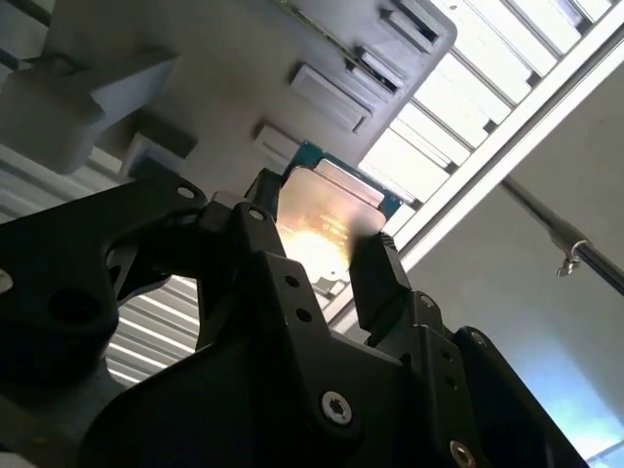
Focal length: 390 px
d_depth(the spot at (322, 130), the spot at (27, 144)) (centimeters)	13.8
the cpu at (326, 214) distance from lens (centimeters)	14.0
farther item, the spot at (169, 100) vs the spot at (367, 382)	spot at (169, 100)
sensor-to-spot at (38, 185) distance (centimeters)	30.2
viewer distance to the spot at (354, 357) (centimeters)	8.1
